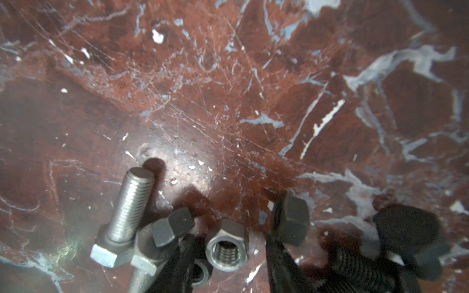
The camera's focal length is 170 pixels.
Quick one: is the silver nut located at (223, 250) under 1cm wide? Return JSON.
Answer: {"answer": false}
Please estimate how far the silver bolt located at (139, 179) lies from the silver nut located at (223, 250). Measure in cm. Round it. Return JSON.
Answer: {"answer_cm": 6}
What is the depth value of the silver nut located at (223, 250)? Measure in cm. Round it. Return JSON.
Answer: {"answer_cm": 10}
